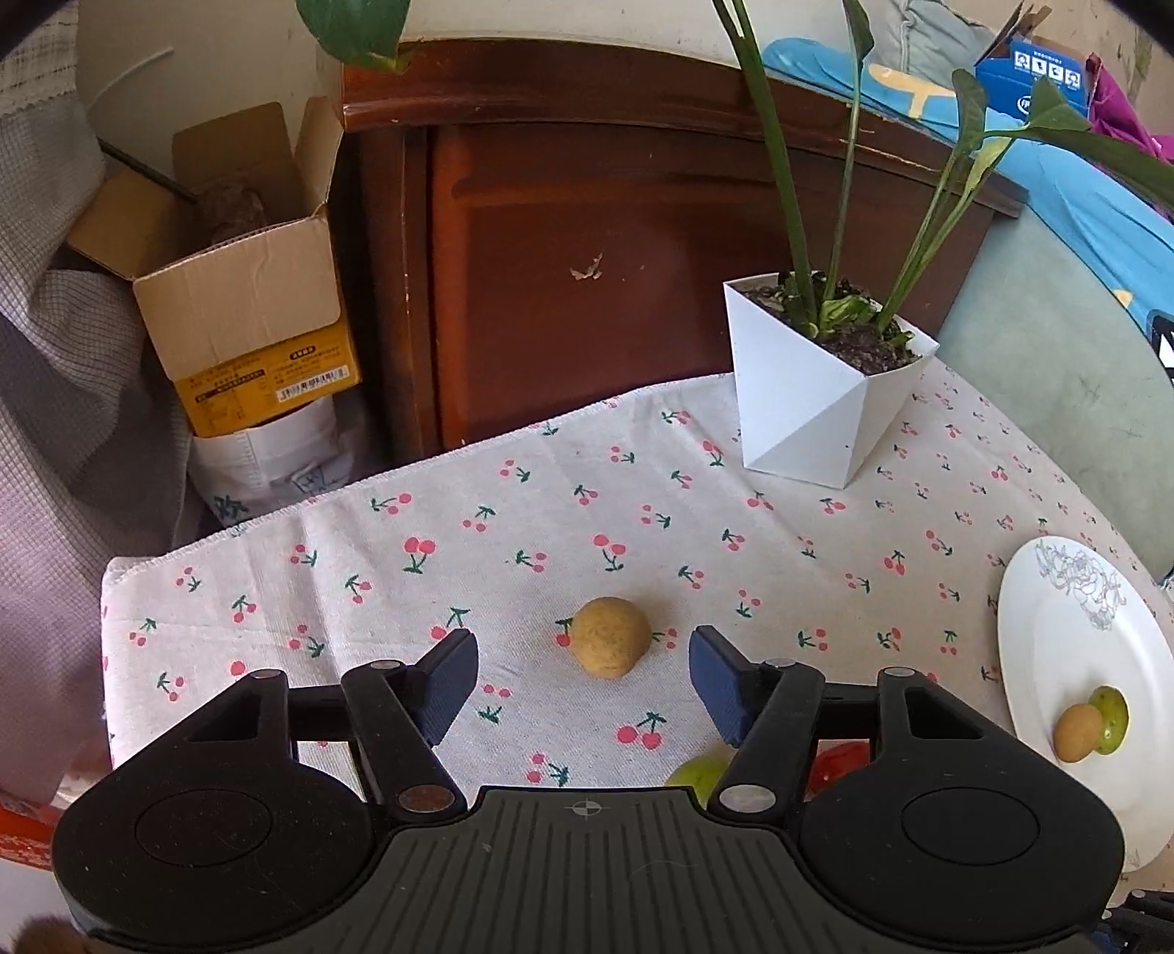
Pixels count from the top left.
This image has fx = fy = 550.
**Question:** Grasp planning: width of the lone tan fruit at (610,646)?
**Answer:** My estimate is 2.8 centimetres.

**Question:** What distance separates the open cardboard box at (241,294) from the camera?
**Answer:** Close to 25.1 centimetres.

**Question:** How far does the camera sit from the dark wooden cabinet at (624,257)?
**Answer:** 22.1 centimetres, roughly.

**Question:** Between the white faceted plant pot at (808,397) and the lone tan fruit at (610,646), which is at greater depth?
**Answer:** The white faceted plant pot sits farther back.

